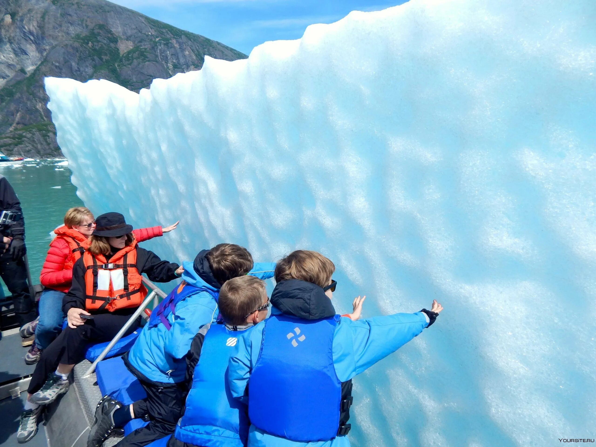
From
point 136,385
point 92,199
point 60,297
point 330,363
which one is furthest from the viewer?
point 92,199

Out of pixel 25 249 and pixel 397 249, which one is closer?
pixel 397 249

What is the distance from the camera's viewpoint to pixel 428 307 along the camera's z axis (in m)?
1.44

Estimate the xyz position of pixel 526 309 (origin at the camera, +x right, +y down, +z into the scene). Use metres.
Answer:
(0.72, 0.27, 1.17)

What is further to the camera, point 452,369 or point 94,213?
point 94,213

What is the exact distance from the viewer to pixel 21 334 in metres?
2.76

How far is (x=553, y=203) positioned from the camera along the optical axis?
110 centimetres

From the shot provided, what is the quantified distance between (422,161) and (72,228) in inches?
87.4

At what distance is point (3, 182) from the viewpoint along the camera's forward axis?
2621 mm

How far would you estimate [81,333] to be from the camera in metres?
2.08

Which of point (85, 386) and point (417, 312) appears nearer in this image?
point (417, 312)

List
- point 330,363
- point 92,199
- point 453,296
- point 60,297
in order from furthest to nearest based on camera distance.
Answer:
point 92,199
point 60,297
point 453,296
point 330,363

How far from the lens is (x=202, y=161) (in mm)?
2678

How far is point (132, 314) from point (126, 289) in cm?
25

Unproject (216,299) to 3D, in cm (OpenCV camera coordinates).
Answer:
(-34, 32, 156)

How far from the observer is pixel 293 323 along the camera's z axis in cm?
112

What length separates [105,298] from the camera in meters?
2.12

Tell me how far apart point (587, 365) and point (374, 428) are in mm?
938

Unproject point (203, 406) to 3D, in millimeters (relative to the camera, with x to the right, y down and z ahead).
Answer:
(-318, 618, 1259)

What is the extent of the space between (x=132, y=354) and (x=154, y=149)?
216cm

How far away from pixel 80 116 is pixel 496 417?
5.11m

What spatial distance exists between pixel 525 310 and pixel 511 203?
1.12 feet

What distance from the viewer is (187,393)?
4.48 ft
